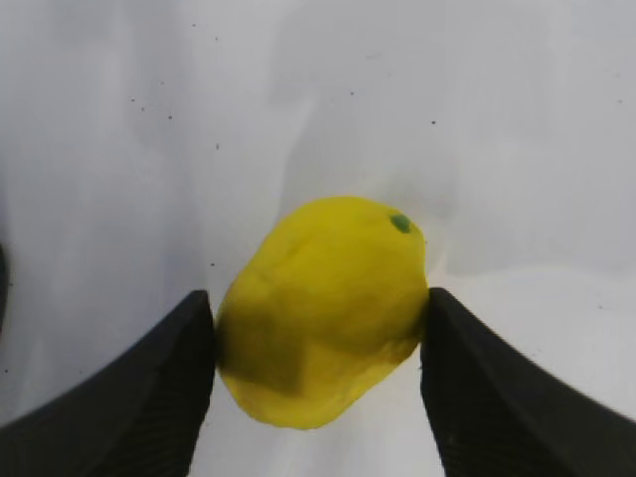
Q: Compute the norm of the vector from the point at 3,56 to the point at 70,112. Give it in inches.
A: 1.4in.
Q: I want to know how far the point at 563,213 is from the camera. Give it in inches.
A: 5.4in.
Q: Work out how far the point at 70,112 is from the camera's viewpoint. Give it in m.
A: 0.178m.
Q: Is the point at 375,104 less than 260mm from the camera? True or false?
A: True.
